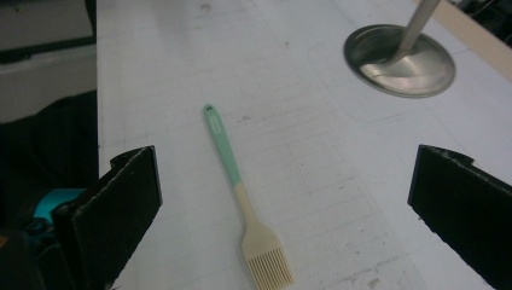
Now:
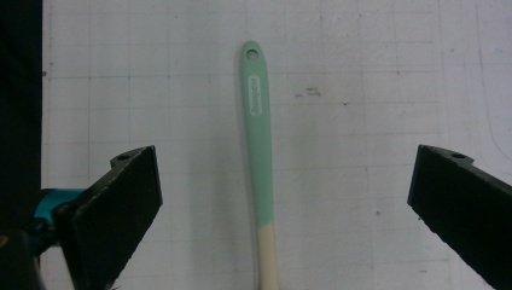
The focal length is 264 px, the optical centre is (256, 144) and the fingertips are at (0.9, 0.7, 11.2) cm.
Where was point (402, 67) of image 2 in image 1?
[288, 96]
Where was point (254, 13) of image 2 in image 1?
[206, 93]
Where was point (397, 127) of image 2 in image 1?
[296, 122]
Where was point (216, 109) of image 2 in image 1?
[196, 137]
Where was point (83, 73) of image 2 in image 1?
[121, 140]
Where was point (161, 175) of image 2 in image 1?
[161, 176]
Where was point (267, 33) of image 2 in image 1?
[215, 99]
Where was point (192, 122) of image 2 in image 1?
[184, 147]
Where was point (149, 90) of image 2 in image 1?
[158, 139]
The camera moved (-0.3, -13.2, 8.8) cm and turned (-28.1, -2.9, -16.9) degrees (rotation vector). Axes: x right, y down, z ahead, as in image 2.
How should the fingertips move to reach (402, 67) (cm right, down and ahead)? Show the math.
In image 1: (288, 96)
Lens distortion: small
Without the rotation = (288, 96) rotated by (28.1, 2.9, 16.9) degrees = (349, -46)
Disparity in y = -46 - 67 = -113 px
Pixels from centre = -46 - 144 = -190 px
Depth = (focal length × move down - pixels from centre × move ahead) / disparity = (264 × (-13.2) - (-190) × 8.8) / (-113) = (-3484.8 - (-1672)) / (-113) = -1812.8 / (-113) = 16.0 cm
Right of the camera ≈ 9.0 cm
Down from the camera ≈ -4.7 cm
Offset = (right, down, depth) - fingertips = (9.0, -4.7, 16.0) - (0.9, 0.7, 11.2) = (8.1, -5.4, 4.8) cm
Would the fingertips close on that exact spot? no
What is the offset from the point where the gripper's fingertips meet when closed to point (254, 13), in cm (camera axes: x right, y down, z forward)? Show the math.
In image 1: (206, 93)
Lens distortion: small
Without the rotation = (206, 93) rotated by (28.1, 2.9, 16.9) degrees = (252, -82)
Disparity in y = -82 - 13 = -95 px
Pixels from centre = -82 - 144 = -226 px
Depth = (focal length × move down - pixels from centre × move ahead) / disparity = (264 × (-13.2) - (-226) × 8.8) / (-95) = (-3484.8 - (-1988.8)) / (-95) = -1496 / (-95) = 15.7 cm
Right of the camera = (x - centre x) × depth / focal length = (254 - 256) × 15.7 / 264 = -0.1 cm
Down from the camera = (y - centre y) × depth / focal length = (13 - 144) × 15.7 / 264 = -7.8 cm
Offset = (right, down, depth) - fingertips = (-0.1, -7.8, 15.7) - (0.9, 0.7, 11.2) = (-1.0, -8.5, 4.5) cm
Would the fingertips close on that exact spot? no
